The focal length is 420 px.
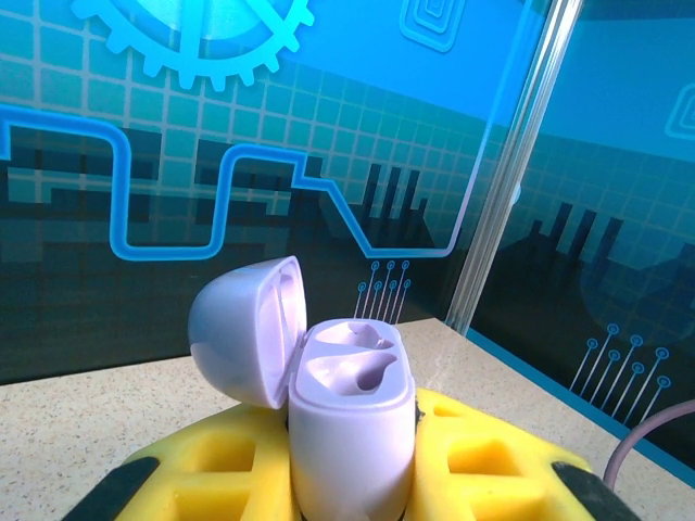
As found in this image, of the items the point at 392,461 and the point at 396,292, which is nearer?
the point at 392,461

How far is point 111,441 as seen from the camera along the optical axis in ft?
1.375

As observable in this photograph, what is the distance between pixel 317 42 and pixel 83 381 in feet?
1.623

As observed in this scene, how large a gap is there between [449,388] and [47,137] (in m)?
0.602

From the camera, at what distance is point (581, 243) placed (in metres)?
0.728

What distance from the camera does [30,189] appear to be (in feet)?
1.353

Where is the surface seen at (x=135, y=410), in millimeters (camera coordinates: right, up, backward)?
(-235, -167, -465)

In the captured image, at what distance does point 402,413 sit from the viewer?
0.062 m

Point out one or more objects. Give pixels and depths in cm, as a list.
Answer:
- lilac charging case (350, 418): 5.8 cm

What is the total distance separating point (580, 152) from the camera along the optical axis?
28.55 inches

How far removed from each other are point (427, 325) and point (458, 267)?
5.40 inches

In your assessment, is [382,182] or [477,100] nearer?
[382,182]

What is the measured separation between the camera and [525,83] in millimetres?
773

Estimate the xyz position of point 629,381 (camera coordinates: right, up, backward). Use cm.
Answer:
(45.2, -19.5, -67.0)

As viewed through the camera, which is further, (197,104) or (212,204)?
(212,204)

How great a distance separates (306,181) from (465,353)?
1.417 ft

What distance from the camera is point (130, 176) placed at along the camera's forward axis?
0.461 metres

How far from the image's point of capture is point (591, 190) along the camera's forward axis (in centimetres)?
71.2
